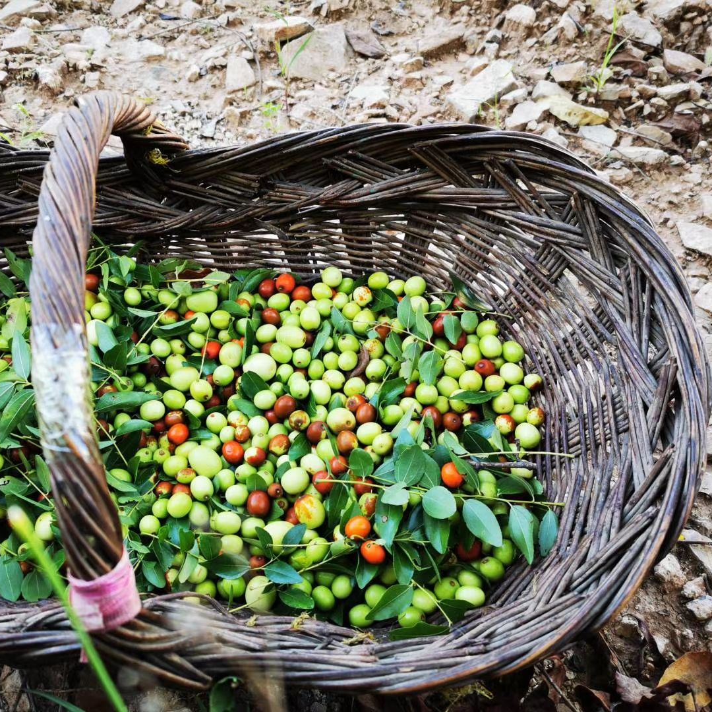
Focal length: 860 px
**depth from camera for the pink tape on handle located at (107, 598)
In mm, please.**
~508 millimetres.

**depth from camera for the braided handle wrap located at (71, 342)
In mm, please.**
~515 millimetres.

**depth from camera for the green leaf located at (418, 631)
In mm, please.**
~623 millimetres.

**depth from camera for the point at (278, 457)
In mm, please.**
~809 millimetres.

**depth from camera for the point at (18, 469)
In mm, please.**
~783 millimetres.

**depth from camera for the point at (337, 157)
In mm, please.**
~838 millimetres.

